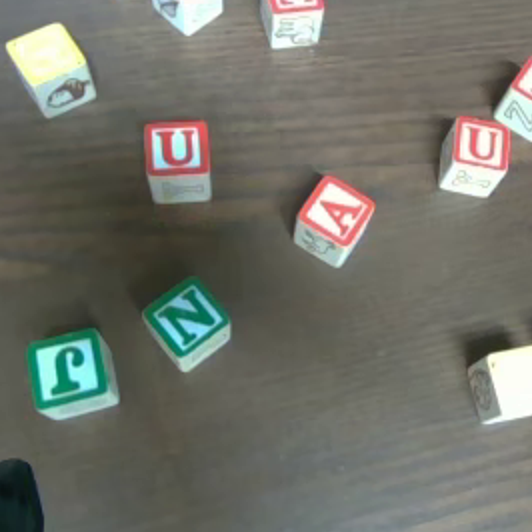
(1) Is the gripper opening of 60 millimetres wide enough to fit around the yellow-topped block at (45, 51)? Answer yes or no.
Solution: Yes
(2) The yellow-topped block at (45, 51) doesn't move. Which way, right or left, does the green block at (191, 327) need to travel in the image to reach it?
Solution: Left
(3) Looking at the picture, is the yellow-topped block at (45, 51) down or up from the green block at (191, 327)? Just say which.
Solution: Up
